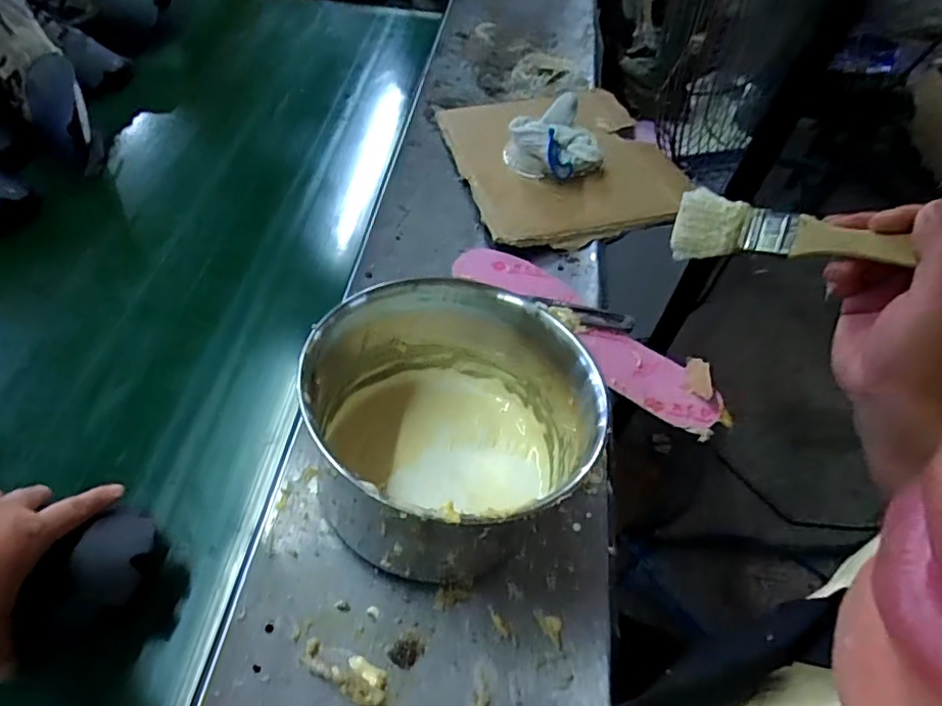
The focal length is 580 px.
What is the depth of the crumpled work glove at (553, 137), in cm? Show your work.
Edges: (507, 166), (587, 129)
Actual size across the view ≈ 9.4 cm
Size in the image = √((587 - 507)² + (166 - 129)²) = 88 px
Distance = focal length · actual size / size in the image = 580 · 9.4 / 88 = 62.0 cm
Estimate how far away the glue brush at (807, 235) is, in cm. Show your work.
Edges: (671, 230), (909, 237)
Actual size across the view ≈ 13.2 cm
Size in the image = √((909 - 671)² + (237 - 230)²) = 238 px
Distance = focal length · actual size / size in the image = 580 · 13.2 / 238 = 32.2 cm
